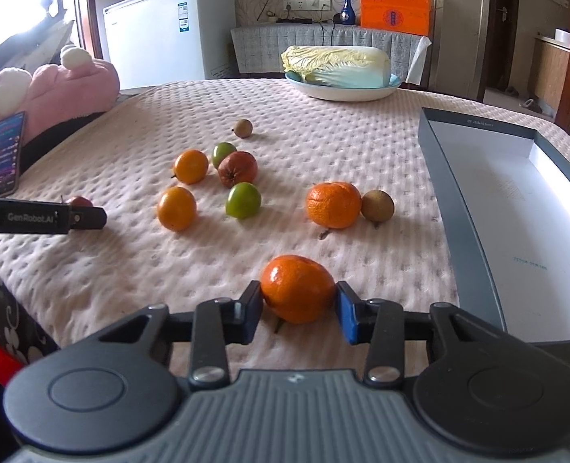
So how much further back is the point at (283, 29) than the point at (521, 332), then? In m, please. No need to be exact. The point at (283, 29) is farther by 1.4 m.
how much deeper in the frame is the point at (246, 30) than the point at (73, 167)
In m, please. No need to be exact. Close to 1.2 m.
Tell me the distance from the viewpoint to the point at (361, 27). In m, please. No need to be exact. 1.4 m.
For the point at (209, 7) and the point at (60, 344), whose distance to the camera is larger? the point at (209, 7)
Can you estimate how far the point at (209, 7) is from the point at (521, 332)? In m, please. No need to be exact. About 2.0 m.
